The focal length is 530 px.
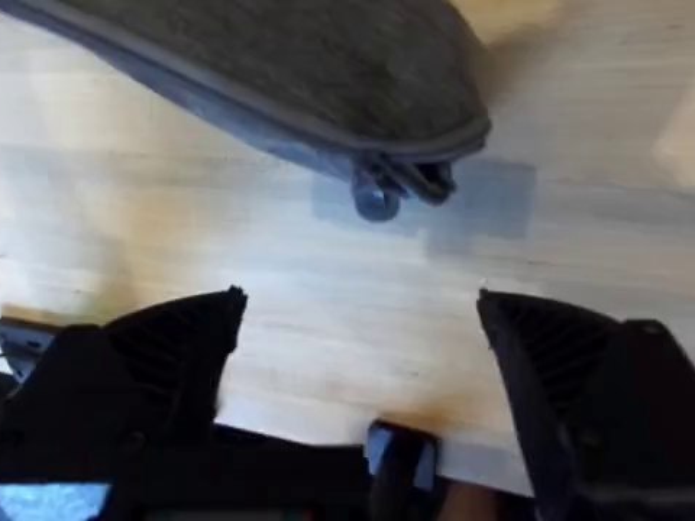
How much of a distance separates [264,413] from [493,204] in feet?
0.803

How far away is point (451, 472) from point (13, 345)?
0.366 meters

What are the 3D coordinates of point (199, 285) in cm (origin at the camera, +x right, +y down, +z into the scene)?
(-9.9, 1.7, 35.4)

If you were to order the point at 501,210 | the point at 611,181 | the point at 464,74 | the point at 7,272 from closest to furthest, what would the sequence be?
the point at 464,74 → the point at 611,181 → the point at 501,210 → the point at 7,272

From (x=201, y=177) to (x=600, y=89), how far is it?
0.210m

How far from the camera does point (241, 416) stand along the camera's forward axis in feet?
1.365

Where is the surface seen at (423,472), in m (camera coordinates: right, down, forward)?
(0.051, 0.141, 0.354)

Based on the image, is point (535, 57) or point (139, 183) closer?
point (535, 57)

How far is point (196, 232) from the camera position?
33.0cm

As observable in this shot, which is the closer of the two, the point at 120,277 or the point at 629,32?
the point at 629,32

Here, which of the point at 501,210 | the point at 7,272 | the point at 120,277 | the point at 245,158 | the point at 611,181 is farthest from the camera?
the point at 7,272

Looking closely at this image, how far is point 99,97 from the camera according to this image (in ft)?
0.988

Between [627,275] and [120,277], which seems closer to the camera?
[627,275]

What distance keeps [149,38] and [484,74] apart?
138 millimetres

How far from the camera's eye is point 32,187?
0.356m

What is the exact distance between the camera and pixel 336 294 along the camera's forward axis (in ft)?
1.046

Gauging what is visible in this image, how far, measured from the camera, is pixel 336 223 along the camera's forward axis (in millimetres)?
293

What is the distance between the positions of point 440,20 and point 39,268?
346 mm

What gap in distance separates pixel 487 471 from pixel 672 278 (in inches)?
7.22

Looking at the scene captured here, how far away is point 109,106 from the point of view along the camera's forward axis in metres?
0.302

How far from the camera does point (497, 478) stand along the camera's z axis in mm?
358

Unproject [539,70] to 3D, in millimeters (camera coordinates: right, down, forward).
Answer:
(81, -80, 220)

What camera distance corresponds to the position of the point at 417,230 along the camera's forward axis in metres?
0.278
